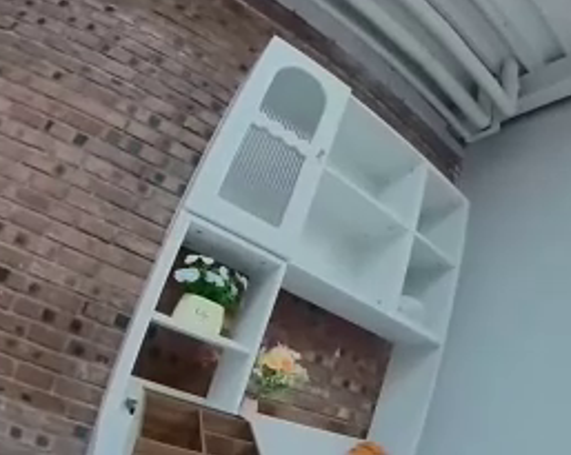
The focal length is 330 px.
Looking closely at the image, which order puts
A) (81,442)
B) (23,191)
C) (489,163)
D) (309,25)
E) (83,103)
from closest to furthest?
(81,442), (23,191), (83,103), (309,25), (489,163)

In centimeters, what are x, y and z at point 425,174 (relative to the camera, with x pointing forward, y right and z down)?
(127.7, 53.2, -22.1)

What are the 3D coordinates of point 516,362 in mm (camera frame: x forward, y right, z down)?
(1119, 949, 495)

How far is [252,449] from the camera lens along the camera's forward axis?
0.439 metres

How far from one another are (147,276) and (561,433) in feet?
4.987

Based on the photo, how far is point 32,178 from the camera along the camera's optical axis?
899 mm

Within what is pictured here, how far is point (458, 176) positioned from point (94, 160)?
193.9 centimetres

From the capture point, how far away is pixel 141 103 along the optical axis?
113.0cm

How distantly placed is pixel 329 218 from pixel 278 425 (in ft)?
2.502

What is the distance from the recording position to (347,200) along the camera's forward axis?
113.2 centimetres

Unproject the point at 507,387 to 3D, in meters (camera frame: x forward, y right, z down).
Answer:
(1.088, 0.907, 0.589)

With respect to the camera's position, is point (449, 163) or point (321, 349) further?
point (449, 163)

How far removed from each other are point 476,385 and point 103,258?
150.6 centimetres

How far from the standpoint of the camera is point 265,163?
0.919 metres

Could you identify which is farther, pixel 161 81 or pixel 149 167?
pixel 161 81

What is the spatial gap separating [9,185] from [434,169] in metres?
1.460

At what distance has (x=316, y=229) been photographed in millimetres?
1249

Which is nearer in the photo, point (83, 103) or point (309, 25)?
point (83, 103)

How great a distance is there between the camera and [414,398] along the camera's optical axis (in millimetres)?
1072

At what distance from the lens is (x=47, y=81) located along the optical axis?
0.988 metres

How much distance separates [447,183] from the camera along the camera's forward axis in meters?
1.341

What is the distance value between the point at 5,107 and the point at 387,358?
1733mm

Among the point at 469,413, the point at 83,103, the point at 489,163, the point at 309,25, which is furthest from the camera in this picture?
the point at 489,163
